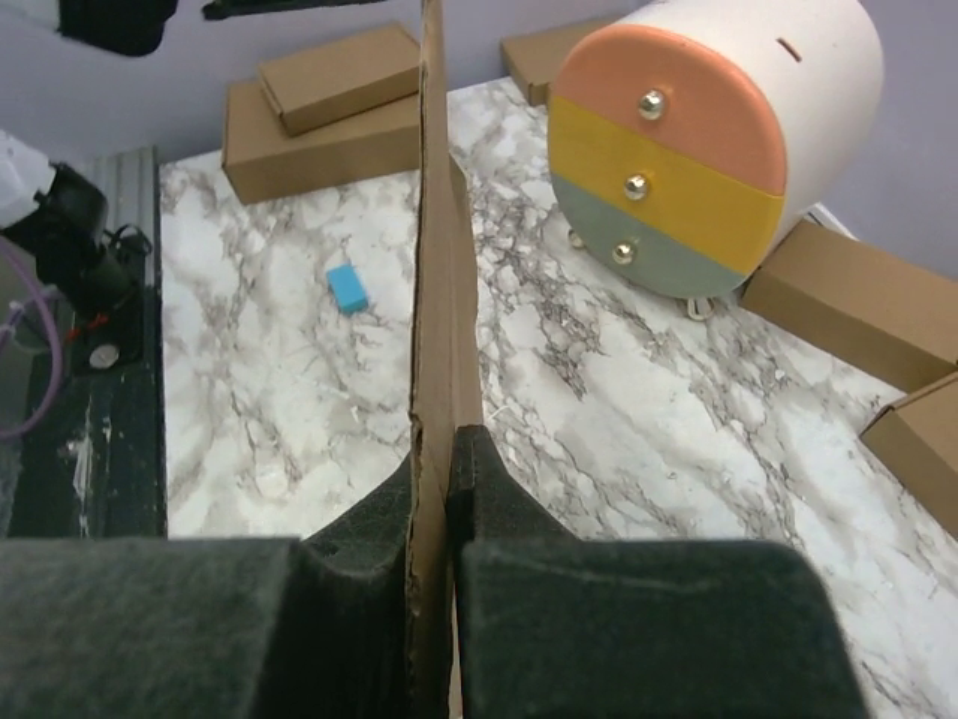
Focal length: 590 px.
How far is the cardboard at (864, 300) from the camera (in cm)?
56.4
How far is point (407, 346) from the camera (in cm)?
58.9
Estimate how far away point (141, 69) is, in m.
0.749
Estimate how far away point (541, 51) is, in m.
0.844
